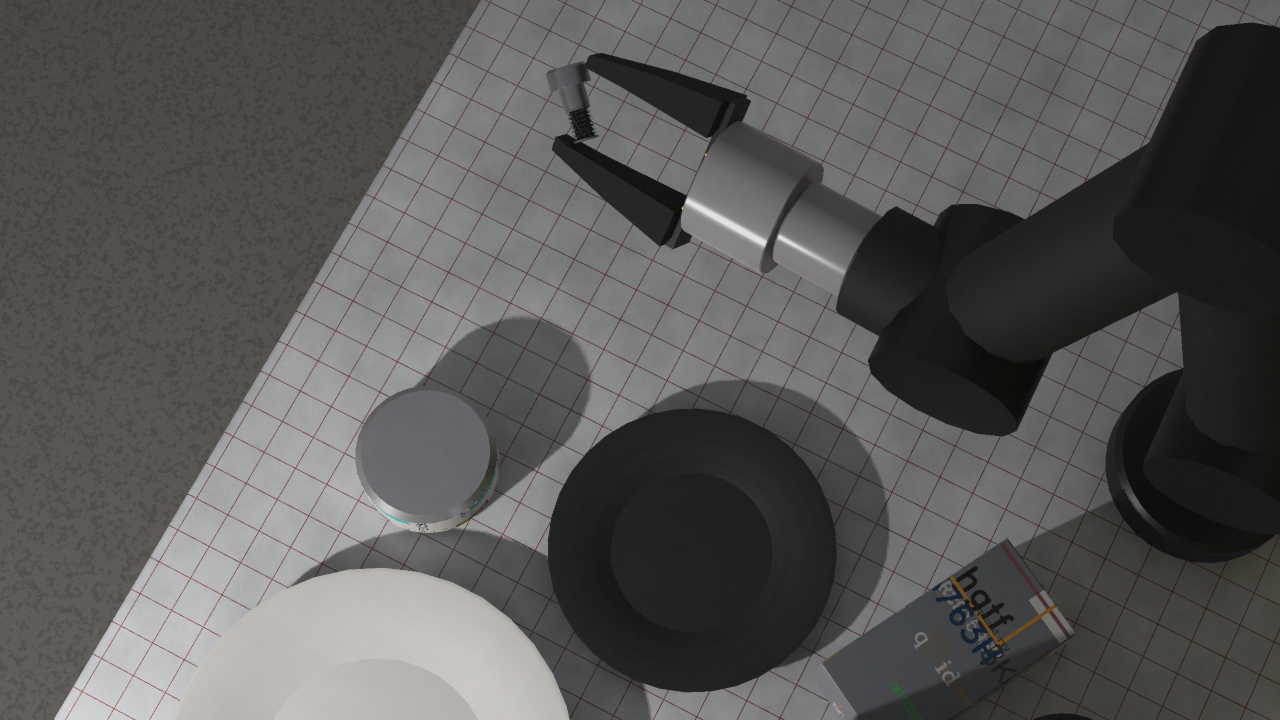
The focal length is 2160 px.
<question>What depth does the camera see pixel (688, 441) at (metres)?</question>
<answer>It's roughly 1.32 metres from the lens.</answer>
<question>Is the camera more than 3 metres away from the can at pixel (427, 459)?</question>
<answer>No.</answer>
<question>Could you estimate how far the plate at pixel (692, 550) is from the camera (metres)?</question>
<answer>It's 1.30 metres away.</answer>
<question>Please estimate how far the bolt at pixel (574, 97) lies from the can at pixel (427, 459). Answer in metres.</question>
<answer>Around 0.23 metres, point to point.</answer>
<question>camera to the box at pixel (948, 645) distance pls
Answer in metres.</question>
<answer>Looks like 1.23 metres.</answer>
<question>Would you say the bolt at pixel (574, 97) sits under 2 metres away from the camera?</question>
<answer>Yes.</answer>
<question>Distance from the box at pixel (948, 645) to pixel (688, 441) (metres)?</question>
<answer>Close to 0.20 metres.</answer>
<question>Could you check if pixel (791, 359) is closer to the camera than 3 metres?</question>
<answer>Yes.</answer>
